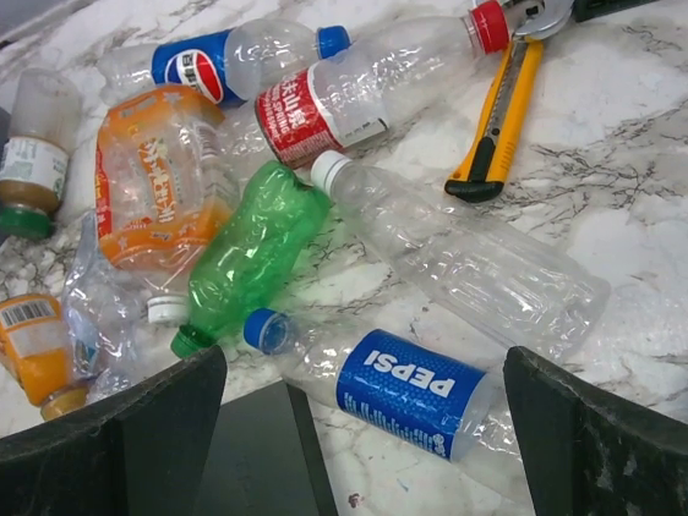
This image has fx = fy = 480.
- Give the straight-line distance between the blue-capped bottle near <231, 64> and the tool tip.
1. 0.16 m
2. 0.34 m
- 2.
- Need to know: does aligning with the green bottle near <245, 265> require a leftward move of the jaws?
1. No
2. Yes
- 2.
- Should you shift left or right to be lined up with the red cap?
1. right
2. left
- 1.
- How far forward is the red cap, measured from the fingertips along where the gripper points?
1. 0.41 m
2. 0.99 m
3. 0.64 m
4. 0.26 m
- 4.
